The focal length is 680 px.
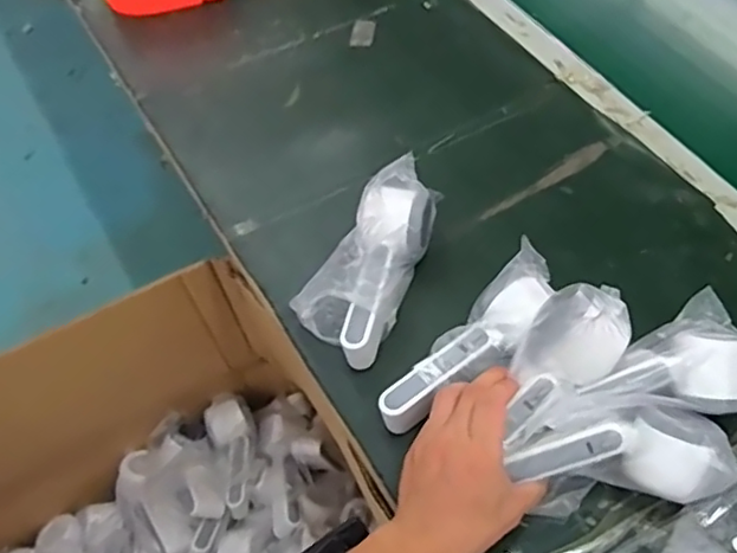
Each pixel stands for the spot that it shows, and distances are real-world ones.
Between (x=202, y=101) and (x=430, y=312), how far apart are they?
1.220ft

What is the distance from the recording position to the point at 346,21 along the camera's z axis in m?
0.853

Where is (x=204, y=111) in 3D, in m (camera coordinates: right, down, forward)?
(-0.169, -0.173, 0.781)

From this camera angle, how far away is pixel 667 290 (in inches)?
22.50

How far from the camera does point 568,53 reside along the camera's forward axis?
78.3 cm

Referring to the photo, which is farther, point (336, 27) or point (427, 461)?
point (336, 27)

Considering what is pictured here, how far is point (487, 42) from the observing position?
0.810 m

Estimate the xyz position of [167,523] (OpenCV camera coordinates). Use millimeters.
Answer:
(-244, 309, 875)

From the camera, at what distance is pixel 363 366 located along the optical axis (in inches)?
22.43

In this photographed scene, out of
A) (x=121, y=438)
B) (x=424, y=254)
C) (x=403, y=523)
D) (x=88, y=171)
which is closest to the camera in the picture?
(x=403, y=523)

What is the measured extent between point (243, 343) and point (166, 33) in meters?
0.375

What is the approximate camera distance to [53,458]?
886 mm

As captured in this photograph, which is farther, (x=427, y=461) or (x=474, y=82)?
(x=474, y=82)

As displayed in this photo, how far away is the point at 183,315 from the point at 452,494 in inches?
18.74

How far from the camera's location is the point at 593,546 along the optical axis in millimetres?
454

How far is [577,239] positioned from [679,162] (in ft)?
0.490

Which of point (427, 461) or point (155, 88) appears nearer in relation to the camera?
point (427, 461)

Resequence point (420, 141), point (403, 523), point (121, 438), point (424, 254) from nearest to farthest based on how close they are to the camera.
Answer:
point (403, 523) → point (424, 254) → point (420, 141) → point (121, 438)

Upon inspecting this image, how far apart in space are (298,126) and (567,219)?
0.307 m

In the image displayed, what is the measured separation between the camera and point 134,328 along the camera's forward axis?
79.5 centimetres

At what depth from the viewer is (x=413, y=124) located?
0.740 metres

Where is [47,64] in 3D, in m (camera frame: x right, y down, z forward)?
(-0.873, -0.582, 2.125)

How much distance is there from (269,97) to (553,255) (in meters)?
0.367
